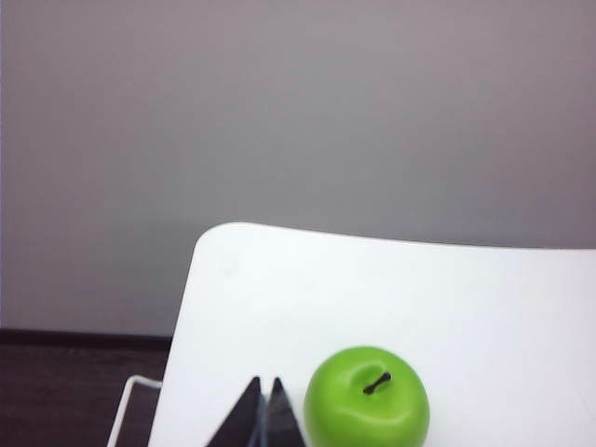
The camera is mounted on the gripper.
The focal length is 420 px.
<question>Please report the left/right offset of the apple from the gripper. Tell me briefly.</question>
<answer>Should be 1.7 inches to the right.</answer>
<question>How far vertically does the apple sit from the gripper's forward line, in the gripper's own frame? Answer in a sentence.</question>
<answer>That's 5.4 inches down, gripper frame.</answer>
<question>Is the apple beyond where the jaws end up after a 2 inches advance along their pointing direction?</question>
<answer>yes</answer>
